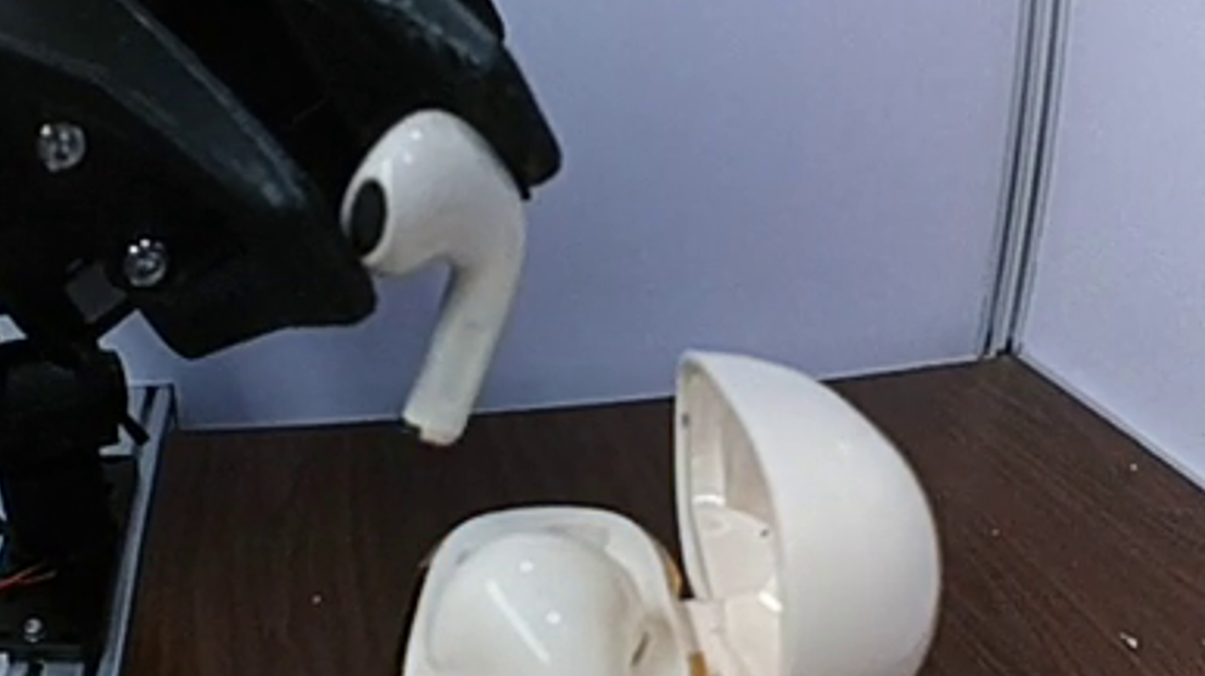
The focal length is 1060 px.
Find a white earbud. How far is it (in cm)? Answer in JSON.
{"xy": [431, 194], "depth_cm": 9.3}
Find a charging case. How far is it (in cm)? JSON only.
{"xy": [562, 668], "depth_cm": 6.2}
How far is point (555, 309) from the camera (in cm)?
81.5
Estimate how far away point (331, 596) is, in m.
0.539
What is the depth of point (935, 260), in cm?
88.7
